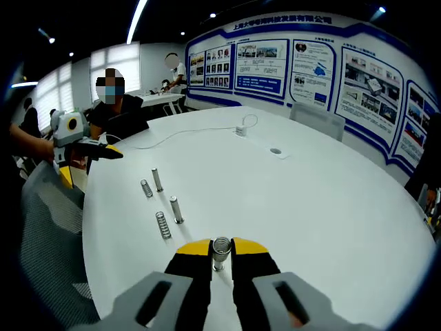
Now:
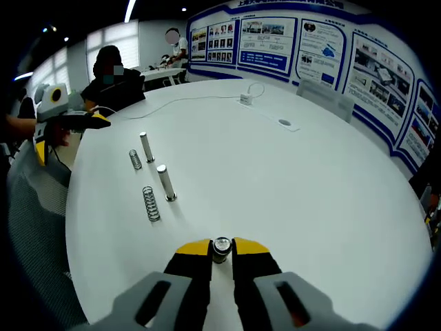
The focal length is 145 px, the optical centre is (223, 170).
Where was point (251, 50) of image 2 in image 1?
[246, 75]
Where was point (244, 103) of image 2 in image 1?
[239, 134]
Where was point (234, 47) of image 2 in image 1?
[231, 72]
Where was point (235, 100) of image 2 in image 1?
[231, 131]
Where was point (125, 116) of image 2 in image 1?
[132, 146]
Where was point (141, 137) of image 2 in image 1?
[152, 171]
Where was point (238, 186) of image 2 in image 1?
[233, 211]
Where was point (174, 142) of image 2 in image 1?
[179, 174]
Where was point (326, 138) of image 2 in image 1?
[315, 161]
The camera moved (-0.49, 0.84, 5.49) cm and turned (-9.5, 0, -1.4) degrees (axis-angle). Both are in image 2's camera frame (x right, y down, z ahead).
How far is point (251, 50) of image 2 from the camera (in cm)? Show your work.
Match in image 1: (246, 75)
Lens distortion: too large to triangulate
Depth by eye ≈ 191.5 cm
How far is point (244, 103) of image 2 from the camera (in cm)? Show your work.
Match in image 1: (239, 134)
Lens distortion: too large to triangulate
Depth by eye ≈ 47.6 cm
